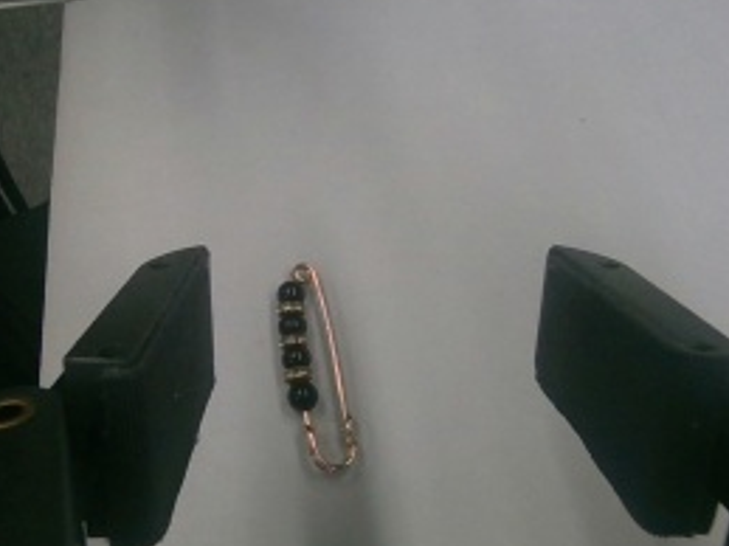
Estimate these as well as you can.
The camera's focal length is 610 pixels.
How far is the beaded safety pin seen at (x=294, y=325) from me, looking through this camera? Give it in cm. Around 16.4 centimetres
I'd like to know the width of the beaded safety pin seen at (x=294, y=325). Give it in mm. Around 15 millimetres
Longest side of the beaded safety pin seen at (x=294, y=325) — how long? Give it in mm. Around 52 millimetres
